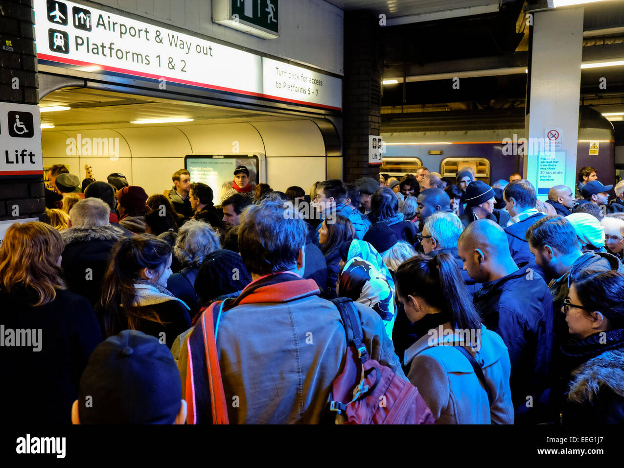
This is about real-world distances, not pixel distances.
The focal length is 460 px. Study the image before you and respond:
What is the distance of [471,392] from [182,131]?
8.58m

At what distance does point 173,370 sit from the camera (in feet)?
3.37

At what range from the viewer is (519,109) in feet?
33.2

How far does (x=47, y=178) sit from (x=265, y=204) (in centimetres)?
1156

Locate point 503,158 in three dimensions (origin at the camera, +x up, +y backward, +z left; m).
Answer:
(1.59, -9.61, -4.03)

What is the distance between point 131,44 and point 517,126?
320 inches

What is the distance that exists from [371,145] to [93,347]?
6575 millimetres

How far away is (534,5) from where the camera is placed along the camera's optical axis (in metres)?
6.73

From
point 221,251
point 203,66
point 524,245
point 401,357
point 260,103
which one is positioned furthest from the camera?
point 260,103

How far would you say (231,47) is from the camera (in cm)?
542

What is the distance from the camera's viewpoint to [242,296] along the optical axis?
1500mm

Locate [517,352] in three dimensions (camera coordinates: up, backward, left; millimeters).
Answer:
(-593, -2284, -1027)

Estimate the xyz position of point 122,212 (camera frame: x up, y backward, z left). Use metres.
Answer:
(0.24, -5.10, 2.12)

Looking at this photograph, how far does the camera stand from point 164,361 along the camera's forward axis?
3.35 ft

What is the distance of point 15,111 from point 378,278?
105 inches

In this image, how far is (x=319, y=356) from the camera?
4.73ft

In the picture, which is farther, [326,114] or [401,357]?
[326,114]

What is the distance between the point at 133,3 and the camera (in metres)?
4.22

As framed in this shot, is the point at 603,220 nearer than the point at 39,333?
No

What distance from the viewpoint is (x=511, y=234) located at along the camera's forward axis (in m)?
3.86

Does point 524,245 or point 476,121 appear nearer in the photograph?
point 524,245

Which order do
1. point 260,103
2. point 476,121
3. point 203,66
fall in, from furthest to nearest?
point 476,121, point 260,103, point 203,66

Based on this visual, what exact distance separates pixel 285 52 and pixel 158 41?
89.3 inches
